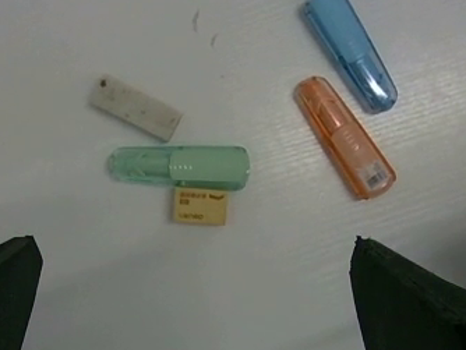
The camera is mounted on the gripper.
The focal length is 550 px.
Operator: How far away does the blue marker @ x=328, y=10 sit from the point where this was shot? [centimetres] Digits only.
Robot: 33.6
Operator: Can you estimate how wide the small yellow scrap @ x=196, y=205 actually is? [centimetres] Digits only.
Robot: 2.0
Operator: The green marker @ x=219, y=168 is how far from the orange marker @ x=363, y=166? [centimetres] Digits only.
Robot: 8.9
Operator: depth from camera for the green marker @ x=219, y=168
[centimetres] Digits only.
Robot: 33.4
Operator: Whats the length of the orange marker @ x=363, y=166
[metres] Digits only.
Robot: 0.084
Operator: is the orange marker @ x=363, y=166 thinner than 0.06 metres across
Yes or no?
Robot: yes
